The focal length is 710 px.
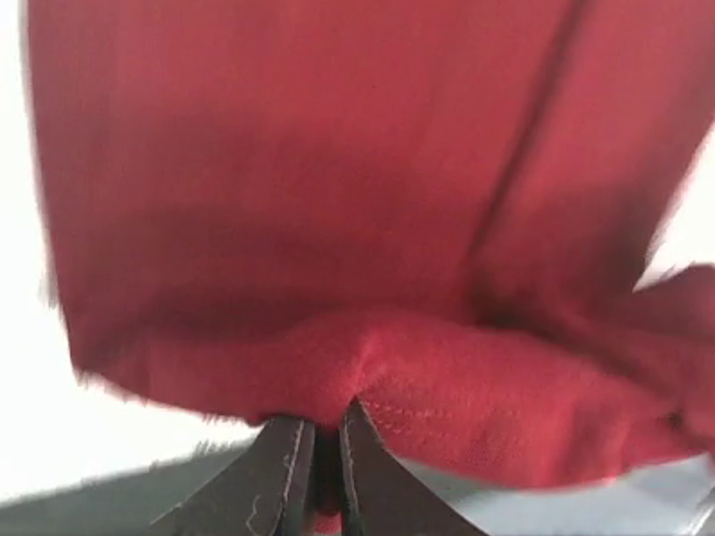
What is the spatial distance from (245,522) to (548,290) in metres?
0.233

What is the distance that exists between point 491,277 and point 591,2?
10.0cm

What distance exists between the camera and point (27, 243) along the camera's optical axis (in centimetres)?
17.5

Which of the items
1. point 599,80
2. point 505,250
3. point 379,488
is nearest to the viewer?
point 379,488

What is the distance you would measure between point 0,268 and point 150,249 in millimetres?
38

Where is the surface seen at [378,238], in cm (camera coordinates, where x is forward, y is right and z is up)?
(23.2, 0.7, 0.9)

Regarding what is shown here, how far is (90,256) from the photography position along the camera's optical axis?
0.605 ft

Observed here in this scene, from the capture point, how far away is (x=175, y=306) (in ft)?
0.641

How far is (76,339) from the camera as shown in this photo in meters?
0.196

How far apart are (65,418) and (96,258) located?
0.200ft

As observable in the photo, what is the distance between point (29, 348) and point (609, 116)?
0.212 metres

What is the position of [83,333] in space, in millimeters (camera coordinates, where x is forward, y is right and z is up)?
(195, -77, -19)

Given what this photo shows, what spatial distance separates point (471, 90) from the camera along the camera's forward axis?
8.84 inches

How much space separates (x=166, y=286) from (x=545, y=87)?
139mm

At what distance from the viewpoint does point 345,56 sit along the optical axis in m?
0.194

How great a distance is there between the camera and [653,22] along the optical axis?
0.810 feet

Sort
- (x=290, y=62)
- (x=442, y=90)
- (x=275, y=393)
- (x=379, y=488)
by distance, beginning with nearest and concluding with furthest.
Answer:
(x=379, y=488), (x=275, y=393), (x=290, y=62), (x=442, y=90)

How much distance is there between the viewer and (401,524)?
7.7 centimetres

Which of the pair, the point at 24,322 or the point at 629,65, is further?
the point at 629,65

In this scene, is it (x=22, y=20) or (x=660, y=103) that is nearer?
(x=22, y=20)

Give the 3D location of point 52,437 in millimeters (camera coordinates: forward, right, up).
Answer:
(215, -96, -54)

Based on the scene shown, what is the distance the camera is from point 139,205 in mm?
183

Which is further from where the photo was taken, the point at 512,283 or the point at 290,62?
the point at 512,283
